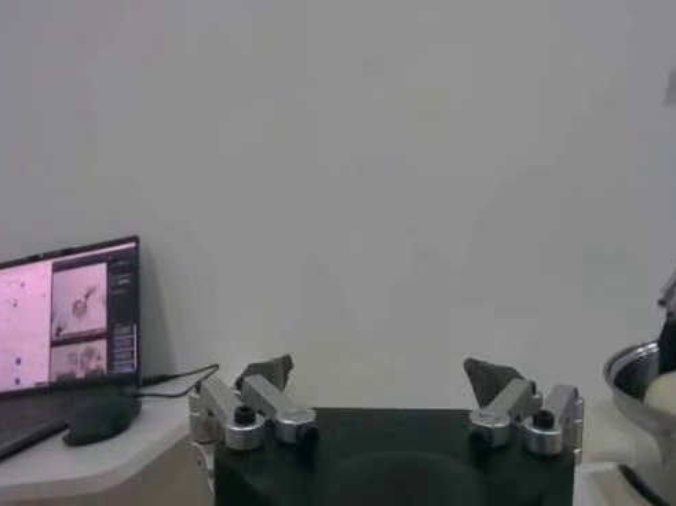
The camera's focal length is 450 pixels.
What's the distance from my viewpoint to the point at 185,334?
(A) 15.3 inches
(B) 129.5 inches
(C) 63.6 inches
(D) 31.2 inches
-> (D)
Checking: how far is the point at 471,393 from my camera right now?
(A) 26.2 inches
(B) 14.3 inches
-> (A)
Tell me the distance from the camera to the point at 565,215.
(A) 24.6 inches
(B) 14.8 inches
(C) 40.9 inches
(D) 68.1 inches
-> (A)
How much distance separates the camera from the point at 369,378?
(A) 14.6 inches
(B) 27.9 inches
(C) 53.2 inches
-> (B)
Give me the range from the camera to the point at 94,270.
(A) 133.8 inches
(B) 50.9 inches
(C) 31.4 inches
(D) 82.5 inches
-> (C)
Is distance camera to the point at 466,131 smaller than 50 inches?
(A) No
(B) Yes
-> (B)
